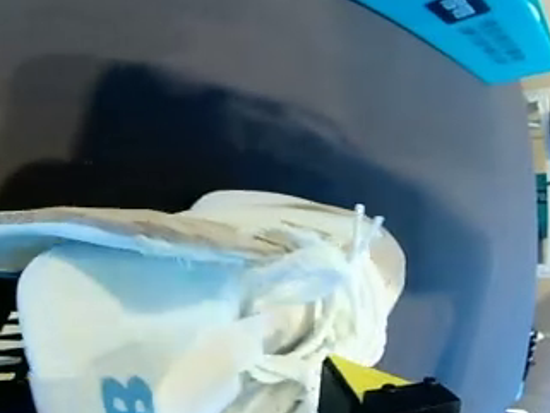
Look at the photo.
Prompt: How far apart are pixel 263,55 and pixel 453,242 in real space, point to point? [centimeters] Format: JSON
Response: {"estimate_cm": 28.6}

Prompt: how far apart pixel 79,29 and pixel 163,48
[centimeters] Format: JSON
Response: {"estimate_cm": 4.9}

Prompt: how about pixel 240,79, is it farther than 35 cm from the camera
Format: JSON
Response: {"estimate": false}

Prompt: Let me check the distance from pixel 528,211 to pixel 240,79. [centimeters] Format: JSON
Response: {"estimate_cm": 68.3}

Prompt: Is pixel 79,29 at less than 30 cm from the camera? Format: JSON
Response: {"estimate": true}

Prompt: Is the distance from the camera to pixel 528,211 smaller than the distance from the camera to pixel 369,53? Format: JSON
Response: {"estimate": false}

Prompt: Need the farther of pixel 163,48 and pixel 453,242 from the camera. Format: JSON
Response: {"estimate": "pixel 453,242"}

